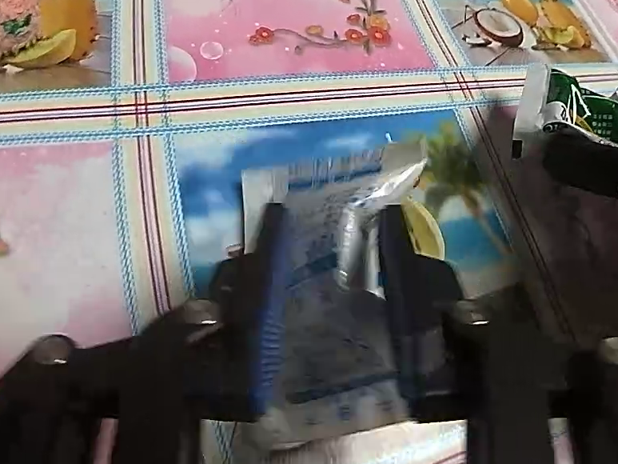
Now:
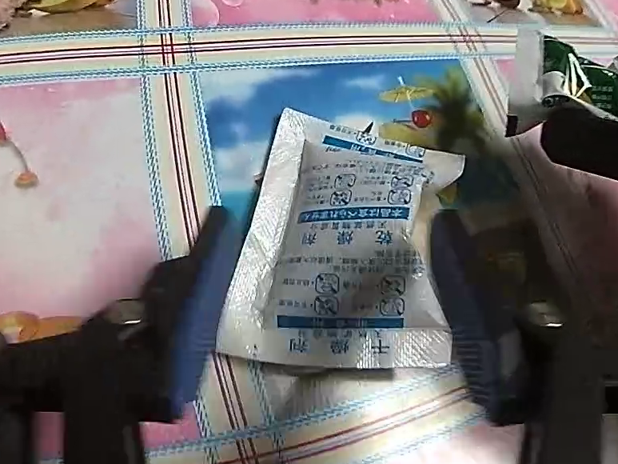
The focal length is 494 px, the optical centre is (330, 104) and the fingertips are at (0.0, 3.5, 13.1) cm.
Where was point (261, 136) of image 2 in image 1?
[236, 204]
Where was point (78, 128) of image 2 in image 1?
[50, 195]
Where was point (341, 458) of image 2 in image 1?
out of view
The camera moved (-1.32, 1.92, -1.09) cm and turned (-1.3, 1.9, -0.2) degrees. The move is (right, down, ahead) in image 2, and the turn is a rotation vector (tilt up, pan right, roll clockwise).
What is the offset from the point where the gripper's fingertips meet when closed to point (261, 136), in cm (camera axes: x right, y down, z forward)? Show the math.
In image 1: (236, 204)
Lens distortion: small
Without the rotation = (236, 204) rotated by (1.3, -1.9, 0.2) degrees = (219, 193)
Shift in y = 193 - 136 = 57 px
Pixels from centre = 193 - 104 = 89 px
Depth = (focal length * move down - pixels from centre * move ahead) / shift = (494 * 1.92 - 89 * (-1.09)) / 57 = (948.48 - (-97.01)) / 57 = 1045.49 / 57 = 18.3 cm
Right of the camera = (x - centre x) * depth / focal length = (261 - 330) * 18.3 / 494 = -2.6 cm
Down from the camera = (y - centre y) * depth / focal length = (136 - 104) * 18.3 / 494 = 1.2 cm
Offset = (right, down, depth) - fingertips = (-2.6, 1.2, 18.3) - (0.0, 3.5, 13.1) = (-2.6, -2.3, 5.2) cm
Between the fingers? no
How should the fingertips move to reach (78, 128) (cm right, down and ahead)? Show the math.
In image 1: (50, 195)
Lens distortion: too large to triangulate
Depth ≈ 15.4 cm
Right of the camera ≈ -8.7 cm
Down from the camera ≈ 0.8 cm
Offset = (right, down, depth) - fingertips = (-8.7, 0.8, 15.4) - (0.0, 3.5, 13.1) = (-8.7, -2.7, 2.3) cm
Between the fingers? no
